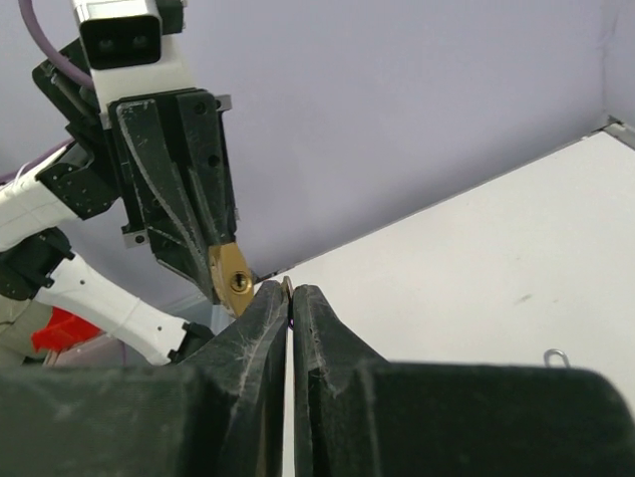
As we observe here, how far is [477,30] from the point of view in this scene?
685 millimetres

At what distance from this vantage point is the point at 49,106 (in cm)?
67.0

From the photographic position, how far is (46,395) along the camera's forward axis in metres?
0.03

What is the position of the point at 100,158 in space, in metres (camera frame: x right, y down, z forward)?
(-0.180, -0.067, 0.350)

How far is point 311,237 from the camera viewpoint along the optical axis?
895mm

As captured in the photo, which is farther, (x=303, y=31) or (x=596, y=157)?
(x=596, y=157)

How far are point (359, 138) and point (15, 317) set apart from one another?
241.5cm

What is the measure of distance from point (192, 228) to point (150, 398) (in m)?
0.21

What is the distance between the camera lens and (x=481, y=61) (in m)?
0.71

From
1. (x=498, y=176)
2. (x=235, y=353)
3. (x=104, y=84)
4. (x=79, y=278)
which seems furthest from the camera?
(x=498, y=176)

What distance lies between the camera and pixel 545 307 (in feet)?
1.90

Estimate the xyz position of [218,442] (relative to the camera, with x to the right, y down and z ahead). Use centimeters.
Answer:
(-0.7, 1.4, 3.0)

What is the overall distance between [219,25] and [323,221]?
402mm

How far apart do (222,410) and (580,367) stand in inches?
22.96

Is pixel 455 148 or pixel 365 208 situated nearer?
pixel 455 148

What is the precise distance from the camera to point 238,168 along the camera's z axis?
0.78m

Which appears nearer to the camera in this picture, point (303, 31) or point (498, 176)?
point (303, 31)

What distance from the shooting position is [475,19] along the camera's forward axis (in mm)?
673

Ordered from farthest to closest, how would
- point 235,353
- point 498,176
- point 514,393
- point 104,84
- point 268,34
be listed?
point 498,176 → point 268,34 → point 104,84 → point 235,353 → point 514,393

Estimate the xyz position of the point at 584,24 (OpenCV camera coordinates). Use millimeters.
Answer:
(423, -340, 697)

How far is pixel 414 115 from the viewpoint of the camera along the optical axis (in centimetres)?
75.9

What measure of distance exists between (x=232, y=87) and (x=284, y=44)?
108 mm

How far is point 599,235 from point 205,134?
59.2cm
